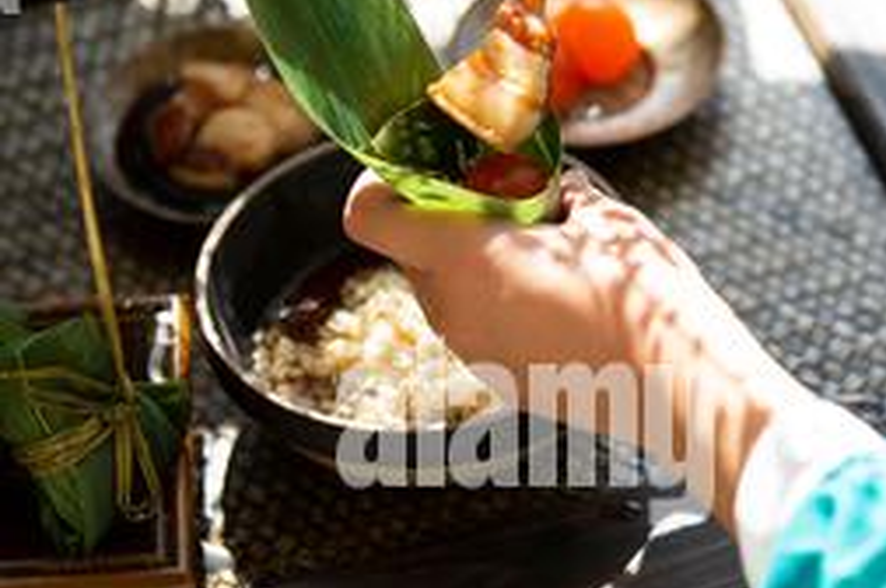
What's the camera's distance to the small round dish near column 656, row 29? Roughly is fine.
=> 1.9 m
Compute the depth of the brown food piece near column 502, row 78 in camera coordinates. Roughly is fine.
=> 1.6 m
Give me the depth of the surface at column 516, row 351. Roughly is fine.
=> 1.5 m
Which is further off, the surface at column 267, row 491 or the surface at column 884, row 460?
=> The surface at column 267, row 491
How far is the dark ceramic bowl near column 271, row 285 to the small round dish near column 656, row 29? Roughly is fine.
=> 0.3 m
